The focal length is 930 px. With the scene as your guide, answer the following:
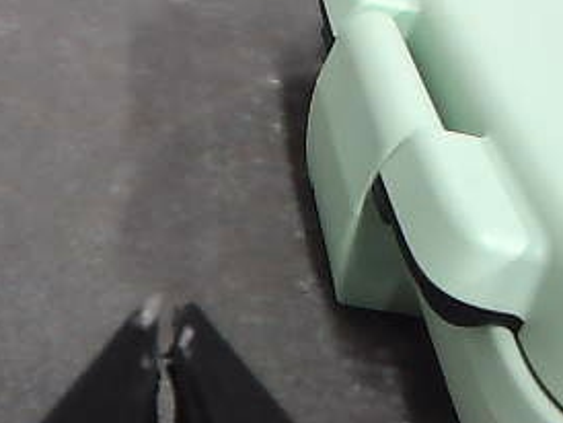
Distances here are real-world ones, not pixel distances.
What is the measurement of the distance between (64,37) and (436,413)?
0.22m

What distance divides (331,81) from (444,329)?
0.10 m

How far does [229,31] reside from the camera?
447mm

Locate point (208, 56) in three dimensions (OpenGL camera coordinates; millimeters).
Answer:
(-33, 71, -424)

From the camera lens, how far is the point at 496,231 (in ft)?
0.78

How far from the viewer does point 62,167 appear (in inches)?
12.94

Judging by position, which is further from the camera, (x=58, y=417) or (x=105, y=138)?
(x=105, y=138)

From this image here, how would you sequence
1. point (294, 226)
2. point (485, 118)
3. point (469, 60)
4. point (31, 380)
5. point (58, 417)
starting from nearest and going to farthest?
point (58, 417)
point (31, 380)
point (485, 118)
point (469, 60)
point (294, 226)

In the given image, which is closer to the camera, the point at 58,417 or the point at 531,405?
the point at 58,417

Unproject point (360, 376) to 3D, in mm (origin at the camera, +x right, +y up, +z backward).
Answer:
(23, -50, -298)

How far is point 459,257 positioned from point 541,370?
0.102 feet

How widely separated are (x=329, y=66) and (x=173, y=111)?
72 millimetres

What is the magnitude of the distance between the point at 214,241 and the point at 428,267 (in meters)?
0.10

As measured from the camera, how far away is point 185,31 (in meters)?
0.43

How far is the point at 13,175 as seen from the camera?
1.040ft

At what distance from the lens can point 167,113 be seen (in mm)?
377

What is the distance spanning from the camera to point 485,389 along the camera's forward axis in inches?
9.87

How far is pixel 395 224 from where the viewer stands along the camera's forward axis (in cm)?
26.1

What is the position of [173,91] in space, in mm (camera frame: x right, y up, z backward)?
(-45, 51, -391)

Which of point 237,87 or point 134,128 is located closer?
point 134,128

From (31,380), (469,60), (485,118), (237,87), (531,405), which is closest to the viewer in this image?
(531,405)

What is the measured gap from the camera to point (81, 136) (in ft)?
1.14

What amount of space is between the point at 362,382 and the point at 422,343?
3.2 cm
